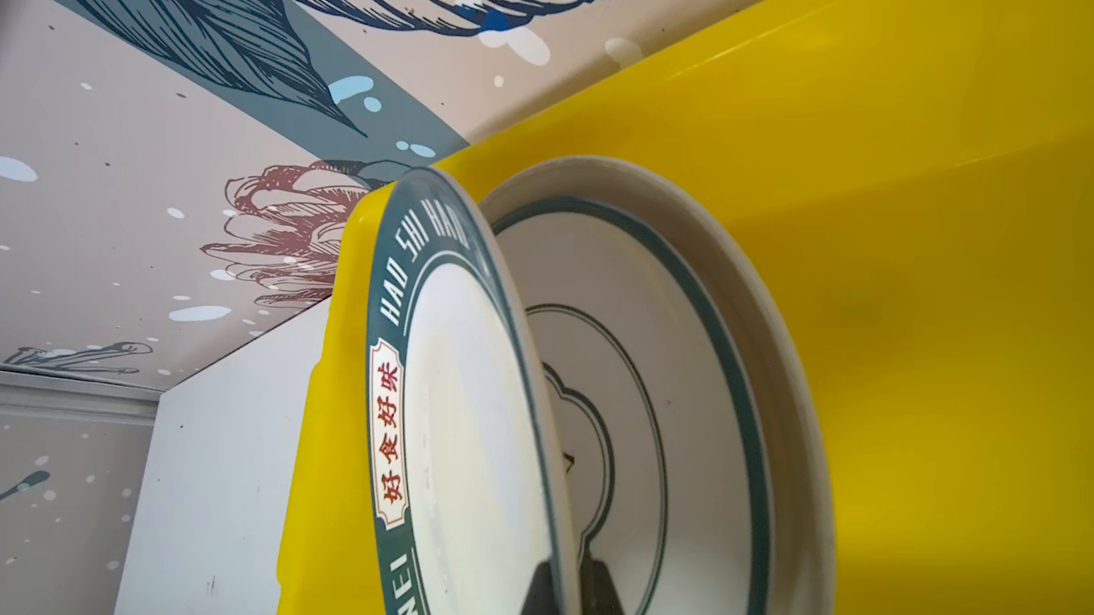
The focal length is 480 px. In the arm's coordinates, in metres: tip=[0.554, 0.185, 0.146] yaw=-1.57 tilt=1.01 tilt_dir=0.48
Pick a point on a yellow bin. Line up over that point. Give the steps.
Yellow bin: pixel (1001, 394)
Where the gripper would land: (665, 566)
Gap right in the image ~ 0.087 m
Gap up in the image ~ 0.045 m
Image right, in the arm's axes = (cos(yaw), sin(yaw)) = (cos(-1.57), sin(-1.57)) = (0.001, -1.000)
Image up, in the arm's axes = (-sin(yaw), cos(yaw)) = (1.000, 0.001)
Move = gap right * image right + gap up * image up = 0.087 * (0.001, -1.000) + 0.045 * (1.000, 0.001) = (0.045, -0.087) m
Goal = tip + move = (0.554, 0.185) + (0.045, -0.087) = (0.599, 0.098) m
Length of the move = sqrt(0.045**2 + (-0.087)**2) = 0.098 m
Lined up to begin with (within 0.02 m)? 0.098 >= 0.02, so no
